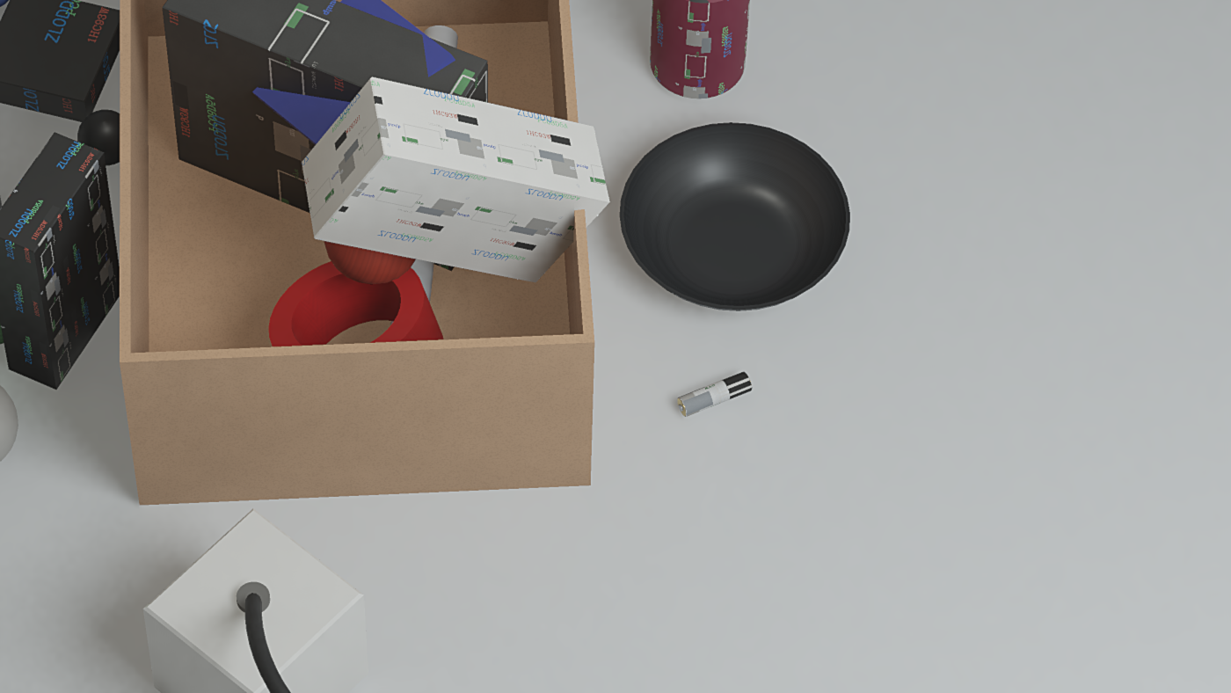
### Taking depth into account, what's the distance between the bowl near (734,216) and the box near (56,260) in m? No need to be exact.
My estimate is 0.5m.

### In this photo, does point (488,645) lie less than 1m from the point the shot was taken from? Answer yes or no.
No

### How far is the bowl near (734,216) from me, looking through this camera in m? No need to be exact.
2.9m, roughly.

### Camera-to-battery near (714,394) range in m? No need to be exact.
Around 2.8m.

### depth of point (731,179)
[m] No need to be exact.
Estimated at 2.9m.

